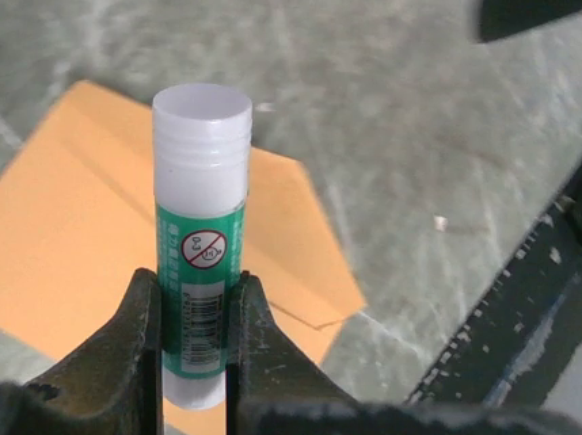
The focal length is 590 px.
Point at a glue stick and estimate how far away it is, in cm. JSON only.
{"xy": [202, 113], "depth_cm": 10.8}
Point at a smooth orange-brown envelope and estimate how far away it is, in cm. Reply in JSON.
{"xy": [40, 259], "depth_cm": 29.1}
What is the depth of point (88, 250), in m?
0.301
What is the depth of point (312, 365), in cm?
8.7
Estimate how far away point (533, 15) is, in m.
0.149
